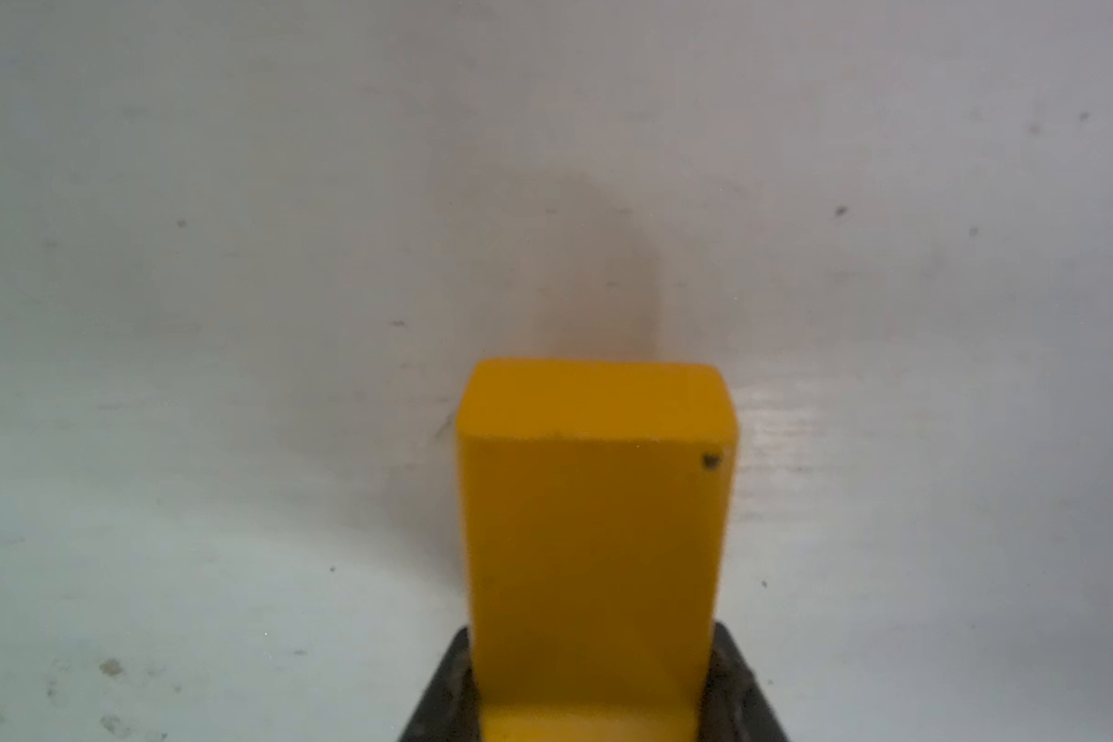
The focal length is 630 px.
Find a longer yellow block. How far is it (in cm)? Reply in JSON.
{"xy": [595, 451], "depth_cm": 6.5}
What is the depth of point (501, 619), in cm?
7.6
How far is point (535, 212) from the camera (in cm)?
7.9
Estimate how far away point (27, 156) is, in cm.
7.6
